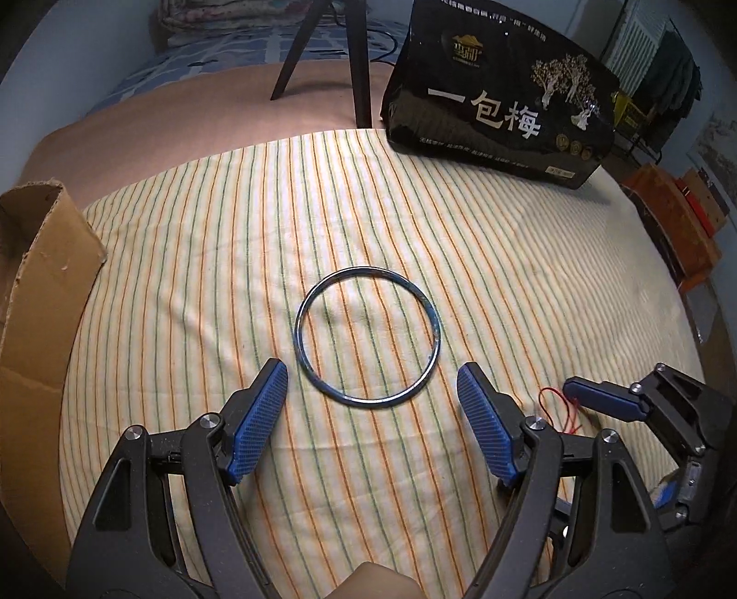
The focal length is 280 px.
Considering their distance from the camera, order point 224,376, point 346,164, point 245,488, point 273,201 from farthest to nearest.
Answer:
point 346,164
point 273,201
point 224,376
point 245,488

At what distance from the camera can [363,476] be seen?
0.10 m

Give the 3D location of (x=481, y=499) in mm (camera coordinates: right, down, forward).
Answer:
(53, 99, 100)

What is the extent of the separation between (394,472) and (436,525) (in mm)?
36

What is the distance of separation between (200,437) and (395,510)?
0.283 feet

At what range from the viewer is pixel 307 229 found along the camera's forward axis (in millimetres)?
159

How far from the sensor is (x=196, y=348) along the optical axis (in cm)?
11.6

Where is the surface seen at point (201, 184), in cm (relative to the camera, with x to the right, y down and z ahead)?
(-12.0, -7.5, 16.7)

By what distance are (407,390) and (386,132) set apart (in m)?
0.21

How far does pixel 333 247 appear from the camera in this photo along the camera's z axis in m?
0.16

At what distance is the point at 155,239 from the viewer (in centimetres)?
14.0

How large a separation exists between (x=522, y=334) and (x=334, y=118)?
244 mm

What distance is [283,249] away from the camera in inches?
5.89

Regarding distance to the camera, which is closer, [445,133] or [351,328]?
[351,328]

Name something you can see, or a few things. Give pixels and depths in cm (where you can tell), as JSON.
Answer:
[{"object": "metal bangle", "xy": [367, 337]}, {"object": "striped cloth", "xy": [507, 277], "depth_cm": 16.4}]

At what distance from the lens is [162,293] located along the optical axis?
125 millimetres

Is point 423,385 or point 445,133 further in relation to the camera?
point 445,133

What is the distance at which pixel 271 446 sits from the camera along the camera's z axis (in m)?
0.10
